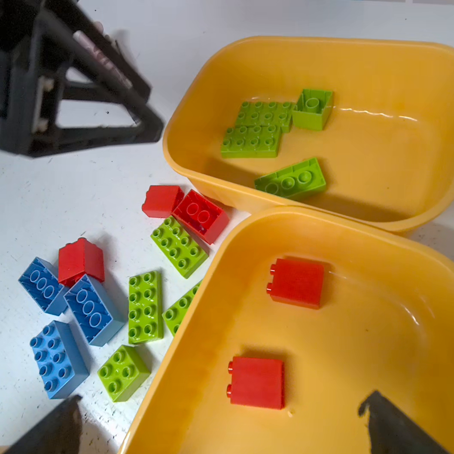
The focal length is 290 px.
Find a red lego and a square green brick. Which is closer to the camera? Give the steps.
Red lego: pixel (257, 388), depth ≈ 21.5 cm
Square green brick: pixel (122, 374), depth ≈ 24.9 cm
Comparison: 21.5 < 24.9
Answer: red lego
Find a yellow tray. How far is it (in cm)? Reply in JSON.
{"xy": [400, 333], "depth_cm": 21.4}
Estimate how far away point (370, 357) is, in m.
0.214
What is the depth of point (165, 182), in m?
0.348
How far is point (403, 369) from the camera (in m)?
0.206
